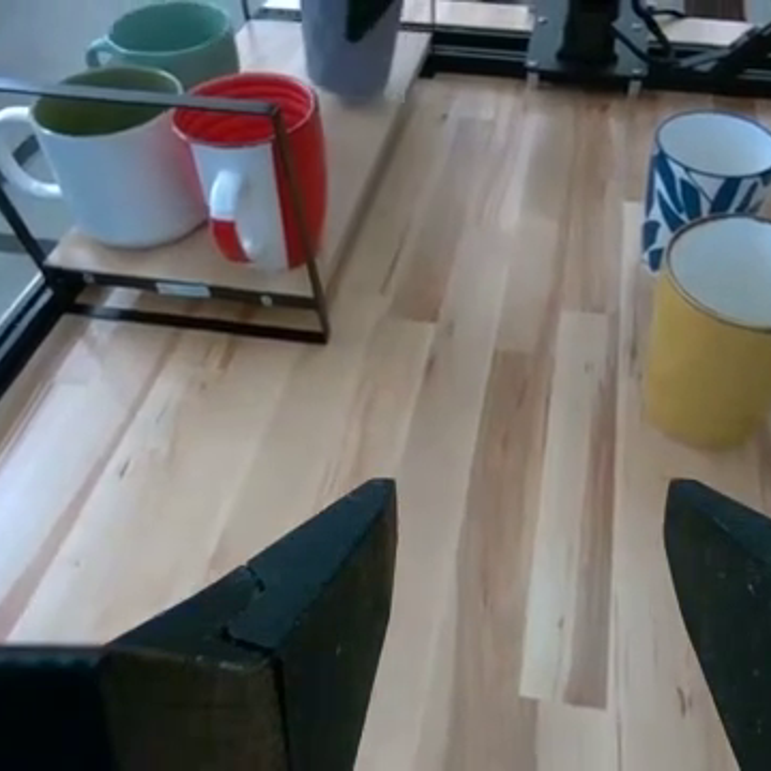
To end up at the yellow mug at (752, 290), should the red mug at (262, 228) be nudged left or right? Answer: Right.
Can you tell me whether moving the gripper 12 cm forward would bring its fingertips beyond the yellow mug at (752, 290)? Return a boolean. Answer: False
